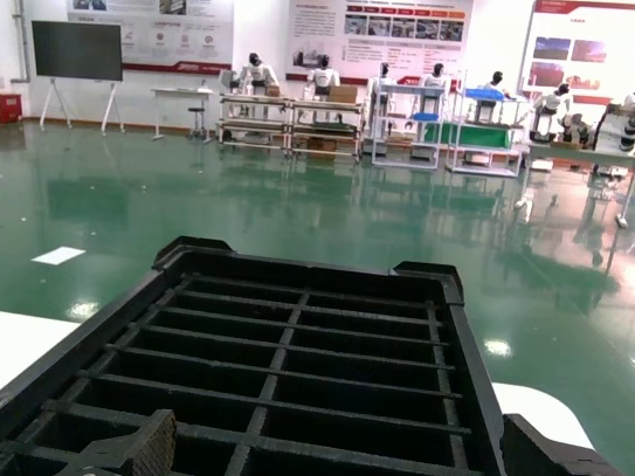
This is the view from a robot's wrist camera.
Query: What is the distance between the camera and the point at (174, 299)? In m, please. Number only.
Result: 0.500
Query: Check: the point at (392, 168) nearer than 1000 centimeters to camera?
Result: Yes
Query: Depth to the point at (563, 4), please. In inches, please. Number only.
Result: 230.0
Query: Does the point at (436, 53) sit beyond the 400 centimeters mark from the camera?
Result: Yes
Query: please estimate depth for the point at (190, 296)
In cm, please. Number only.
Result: 50.5
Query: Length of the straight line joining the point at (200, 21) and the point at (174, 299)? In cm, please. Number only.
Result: 754.9
